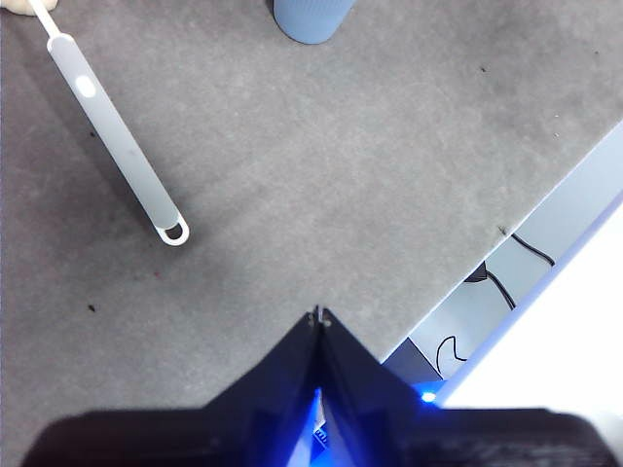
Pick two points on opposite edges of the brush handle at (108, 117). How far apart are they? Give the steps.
Physical size: about 1.9 cm
Edge pixels: (93, 127), (118, 112)
Size in pixels = sqrt((118 - 93)^2 + (127 - 112)^2) = 29 px
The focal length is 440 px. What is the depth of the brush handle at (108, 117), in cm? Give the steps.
Distance from the camera = focal length * physical size / size in pixels = 440 * 1.9 / 29 = 28.8 cm
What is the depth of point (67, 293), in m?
0.278
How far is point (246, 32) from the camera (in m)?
0.368
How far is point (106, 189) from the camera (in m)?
0.303
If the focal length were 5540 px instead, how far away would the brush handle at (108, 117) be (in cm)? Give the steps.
Distance from the camera = focal length * physical size / size in pixels = 5540 * 1.9 / 29 = 363.0 cm
